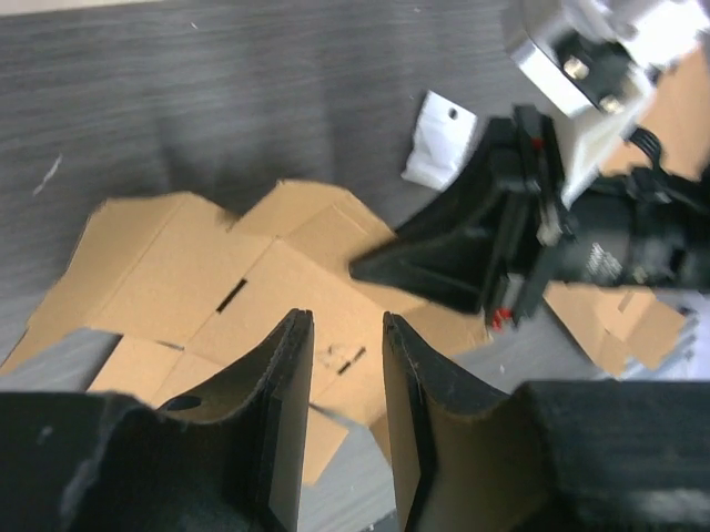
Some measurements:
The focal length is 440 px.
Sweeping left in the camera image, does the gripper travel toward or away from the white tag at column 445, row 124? Away from.
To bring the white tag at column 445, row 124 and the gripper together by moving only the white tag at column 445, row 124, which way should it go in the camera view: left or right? Left.
